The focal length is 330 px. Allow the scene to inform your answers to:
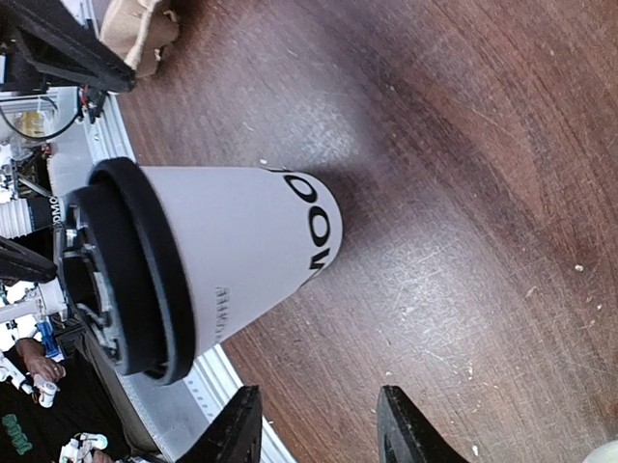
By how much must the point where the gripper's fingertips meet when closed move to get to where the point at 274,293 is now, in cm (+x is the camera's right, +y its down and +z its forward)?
(-1.7, -2.9, 3.5)

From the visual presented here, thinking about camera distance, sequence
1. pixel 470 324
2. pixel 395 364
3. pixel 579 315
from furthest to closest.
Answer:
pixel 395 364 → pixel 470 324 → pixel 579 315

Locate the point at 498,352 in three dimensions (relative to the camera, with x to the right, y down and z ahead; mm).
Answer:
(90, 60, 135)

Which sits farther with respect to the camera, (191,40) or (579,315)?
(191,40)

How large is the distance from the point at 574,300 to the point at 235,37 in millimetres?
249

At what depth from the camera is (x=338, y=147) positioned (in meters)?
0.167

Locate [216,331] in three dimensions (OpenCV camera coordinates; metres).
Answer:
(-0.032, 0.033, 0.100)

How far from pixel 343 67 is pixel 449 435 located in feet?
0.716

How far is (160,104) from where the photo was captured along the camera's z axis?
10.43 inches

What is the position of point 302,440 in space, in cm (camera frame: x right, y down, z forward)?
(-1.0, 18.2, 24.2)

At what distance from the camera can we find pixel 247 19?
18.5 centimetres

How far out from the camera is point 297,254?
0.136m

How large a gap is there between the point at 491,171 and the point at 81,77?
17.7 centimetres

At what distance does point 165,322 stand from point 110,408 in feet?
3.194

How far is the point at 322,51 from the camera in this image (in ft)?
0.523

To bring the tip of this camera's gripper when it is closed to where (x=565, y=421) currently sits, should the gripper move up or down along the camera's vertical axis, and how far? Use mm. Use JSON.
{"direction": "down", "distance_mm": 45}

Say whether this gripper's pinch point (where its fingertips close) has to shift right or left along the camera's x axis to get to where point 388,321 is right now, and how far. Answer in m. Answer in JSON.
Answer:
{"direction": "right", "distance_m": 0.039}

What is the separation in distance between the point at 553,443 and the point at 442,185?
15.7 centimetres

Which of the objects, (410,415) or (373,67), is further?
(373,67)

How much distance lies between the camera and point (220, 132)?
8.65 inches

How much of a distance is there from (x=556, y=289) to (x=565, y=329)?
0.020 meters

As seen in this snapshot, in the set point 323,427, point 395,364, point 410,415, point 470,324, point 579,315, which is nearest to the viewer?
point 410,415

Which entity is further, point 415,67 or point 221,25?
point 221,25

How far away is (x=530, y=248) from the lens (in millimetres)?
120

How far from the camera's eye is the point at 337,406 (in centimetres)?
20.7

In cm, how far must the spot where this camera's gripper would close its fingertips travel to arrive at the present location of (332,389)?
12.7

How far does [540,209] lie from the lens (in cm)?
11.4
